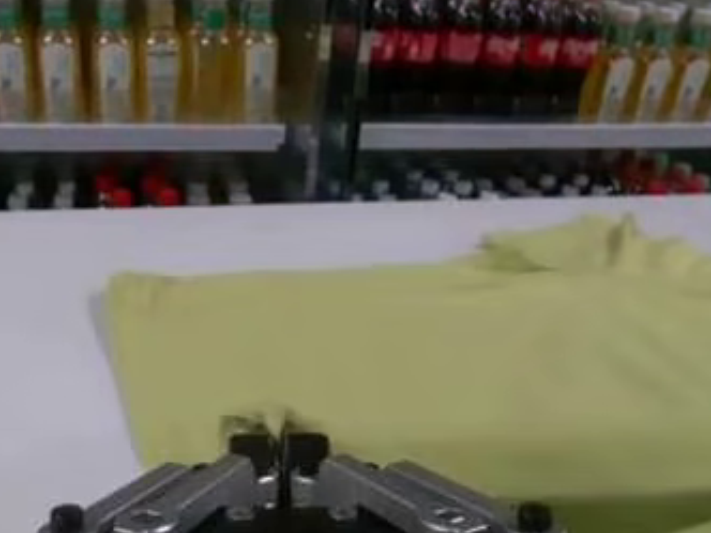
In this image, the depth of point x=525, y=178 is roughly 147.4cm.
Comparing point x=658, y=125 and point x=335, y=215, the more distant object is point x=658, y=125.
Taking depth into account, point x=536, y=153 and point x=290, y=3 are 69.1cm apart.
